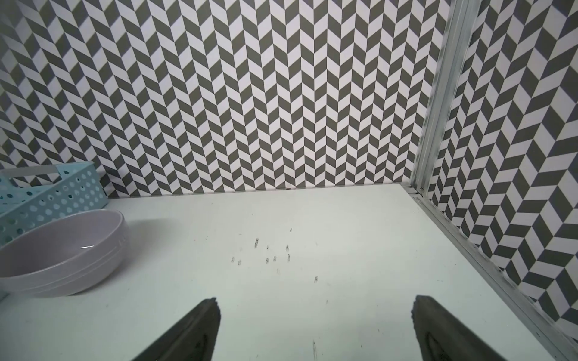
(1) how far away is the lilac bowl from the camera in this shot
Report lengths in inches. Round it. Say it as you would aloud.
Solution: Twelve inches.
